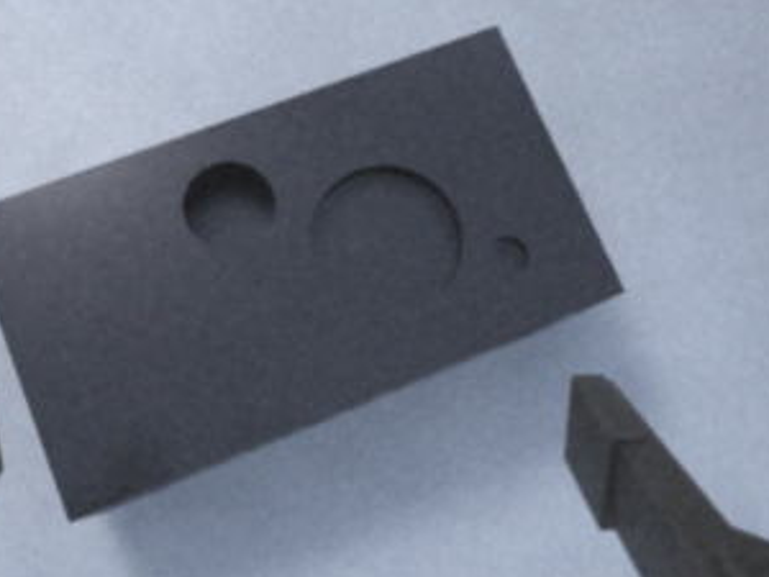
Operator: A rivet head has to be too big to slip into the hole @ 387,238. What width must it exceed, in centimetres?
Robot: 5.2
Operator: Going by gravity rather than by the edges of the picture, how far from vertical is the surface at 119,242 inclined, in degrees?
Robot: 90
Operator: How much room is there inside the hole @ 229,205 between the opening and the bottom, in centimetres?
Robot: 1.9
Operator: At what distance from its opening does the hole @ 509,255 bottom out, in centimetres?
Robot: 0.5
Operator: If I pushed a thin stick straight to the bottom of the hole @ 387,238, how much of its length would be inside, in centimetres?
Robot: 0.7
